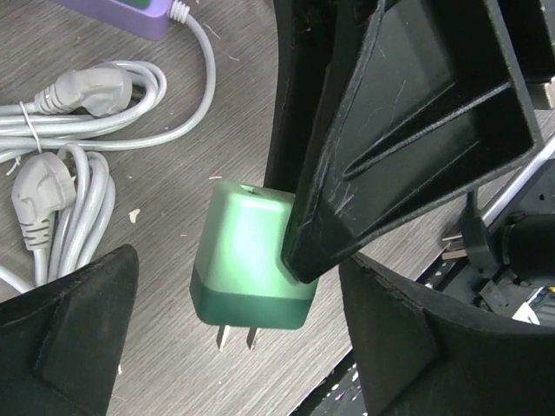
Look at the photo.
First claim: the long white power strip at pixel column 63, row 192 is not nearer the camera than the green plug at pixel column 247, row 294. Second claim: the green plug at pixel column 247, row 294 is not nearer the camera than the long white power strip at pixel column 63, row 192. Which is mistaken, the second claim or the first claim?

The second claim

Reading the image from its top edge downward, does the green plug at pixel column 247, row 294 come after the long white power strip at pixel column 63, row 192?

Yes

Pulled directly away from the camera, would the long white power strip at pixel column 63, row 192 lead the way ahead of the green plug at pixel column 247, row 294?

Yes

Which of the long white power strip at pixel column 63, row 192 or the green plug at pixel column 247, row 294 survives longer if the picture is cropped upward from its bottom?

The long white power strip

